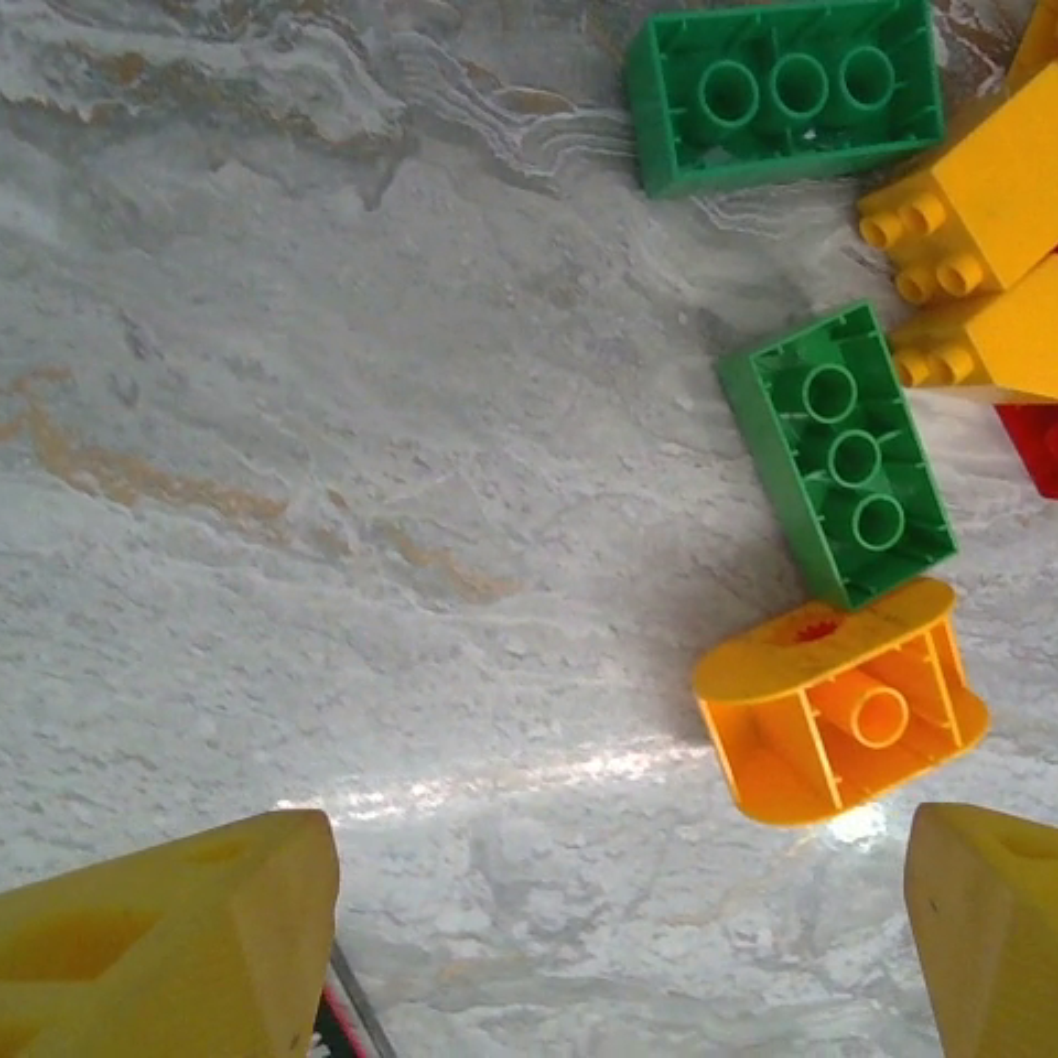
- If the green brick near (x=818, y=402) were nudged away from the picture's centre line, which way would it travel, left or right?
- Right.
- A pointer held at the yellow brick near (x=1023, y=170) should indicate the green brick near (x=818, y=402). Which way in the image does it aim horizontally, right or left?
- Left.
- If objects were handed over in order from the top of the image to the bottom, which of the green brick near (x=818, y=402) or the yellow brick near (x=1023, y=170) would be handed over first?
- The yellow brick.
